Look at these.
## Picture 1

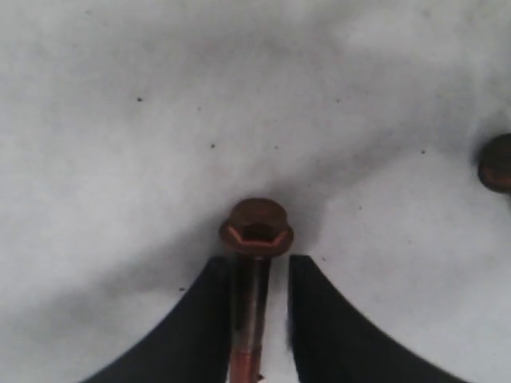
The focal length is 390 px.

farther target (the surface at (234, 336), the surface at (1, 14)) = The surface at (234, 336).
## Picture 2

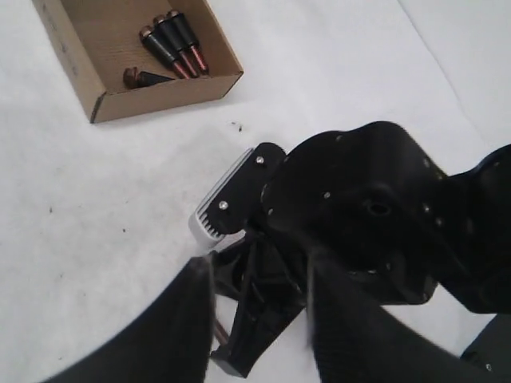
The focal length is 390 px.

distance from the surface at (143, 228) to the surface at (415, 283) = 9.0 inches.
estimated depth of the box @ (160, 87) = 13.3 inches.
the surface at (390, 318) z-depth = 3.2 inches.
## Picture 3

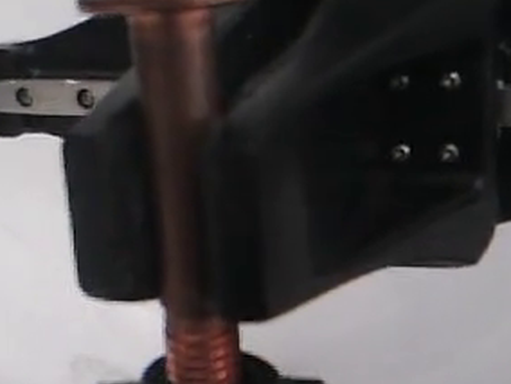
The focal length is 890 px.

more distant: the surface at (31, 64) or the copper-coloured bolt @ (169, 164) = The surface at (31, 64).
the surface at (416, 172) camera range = 6.4 inches.
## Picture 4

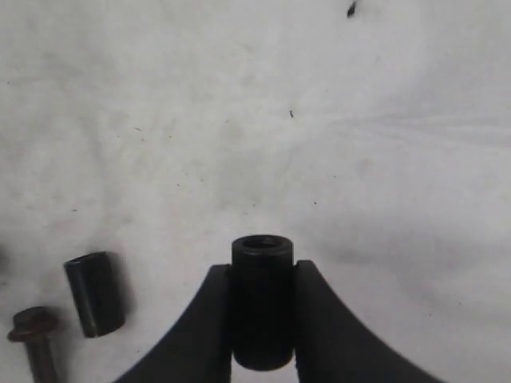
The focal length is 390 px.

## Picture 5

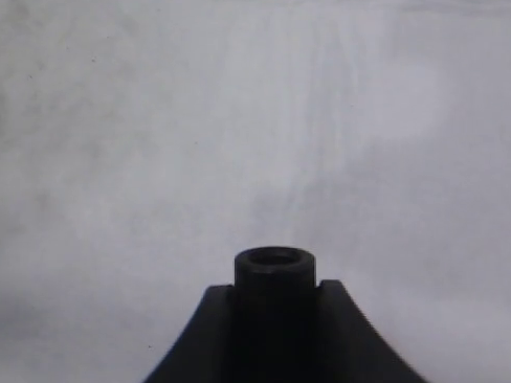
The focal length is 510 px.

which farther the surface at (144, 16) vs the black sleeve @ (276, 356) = The surface at (144, 16).
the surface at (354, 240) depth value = 9.6 inches.
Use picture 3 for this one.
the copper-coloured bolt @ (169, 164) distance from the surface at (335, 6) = 2.4 inches.
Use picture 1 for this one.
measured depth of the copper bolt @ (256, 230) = 4.3 inches.
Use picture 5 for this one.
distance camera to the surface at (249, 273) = 4.1 inches.
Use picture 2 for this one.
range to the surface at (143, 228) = 13.1 inches.
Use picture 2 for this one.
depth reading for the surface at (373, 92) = 22.4 inches.
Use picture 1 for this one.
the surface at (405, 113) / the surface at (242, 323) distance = 3.1 inches.
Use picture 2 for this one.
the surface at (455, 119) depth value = 25.5 inches.
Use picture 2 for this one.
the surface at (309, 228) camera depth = 6.9 inches.
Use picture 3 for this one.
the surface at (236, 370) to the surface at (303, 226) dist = 1.0 inches.
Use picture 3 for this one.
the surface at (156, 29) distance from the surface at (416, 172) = 3.1 inches.
